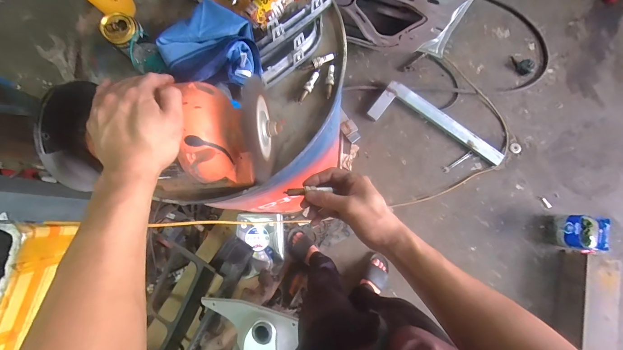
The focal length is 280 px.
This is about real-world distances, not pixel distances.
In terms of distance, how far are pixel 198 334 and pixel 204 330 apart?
0.026 m

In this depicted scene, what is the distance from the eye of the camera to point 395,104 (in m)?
1.473

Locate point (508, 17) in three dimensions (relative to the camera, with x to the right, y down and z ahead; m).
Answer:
(1.082, -0.864, 1.553)

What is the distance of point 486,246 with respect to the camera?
1.349 m

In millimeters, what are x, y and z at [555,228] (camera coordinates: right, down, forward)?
(1130, 250, 1314)

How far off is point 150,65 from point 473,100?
149.4 centimetres

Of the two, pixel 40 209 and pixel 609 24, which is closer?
pixel 40 209

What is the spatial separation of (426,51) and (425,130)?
17.00 inches

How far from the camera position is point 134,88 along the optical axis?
0.322 m

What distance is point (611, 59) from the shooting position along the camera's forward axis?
1436 millimetres

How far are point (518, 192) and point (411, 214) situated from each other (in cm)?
52.1

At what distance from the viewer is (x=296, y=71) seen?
555mm

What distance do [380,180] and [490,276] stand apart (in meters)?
0.668

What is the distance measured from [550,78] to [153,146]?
1910mm

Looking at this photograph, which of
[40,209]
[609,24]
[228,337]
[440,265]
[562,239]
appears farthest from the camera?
[609,24]

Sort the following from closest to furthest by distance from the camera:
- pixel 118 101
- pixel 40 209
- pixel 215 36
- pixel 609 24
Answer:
1. pixel 118 101
2. pixel 215 36
3. pixel 40 209
4. pixel 609 24

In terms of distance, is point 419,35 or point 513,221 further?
point 513,221

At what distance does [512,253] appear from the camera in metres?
1.325

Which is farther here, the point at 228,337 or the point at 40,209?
the point at 228,337

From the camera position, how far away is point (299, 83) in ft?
1.829

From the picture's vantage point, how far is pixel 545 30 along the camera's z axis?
1.544 m

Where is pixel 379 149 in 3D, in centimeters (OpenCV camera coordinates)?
(34.7, -12.8, 144.6)

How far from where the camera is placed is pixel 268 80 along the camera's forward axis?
1.791 feet
